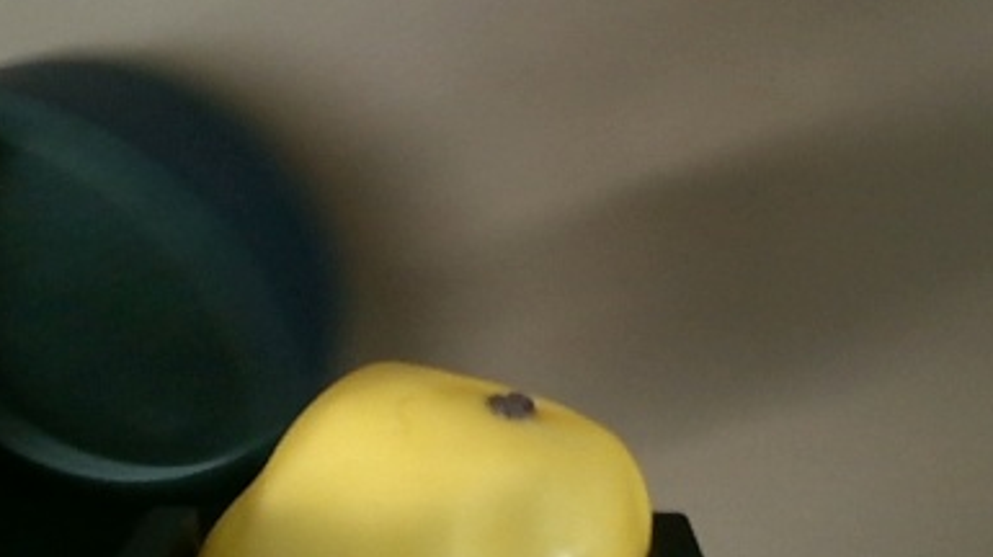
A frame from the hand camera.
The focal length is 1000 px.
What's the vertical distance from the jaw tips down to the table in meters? 0.161 m.
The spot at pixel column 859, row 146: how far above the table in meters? 0.000 m.
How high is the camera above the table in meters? 0.297 m.
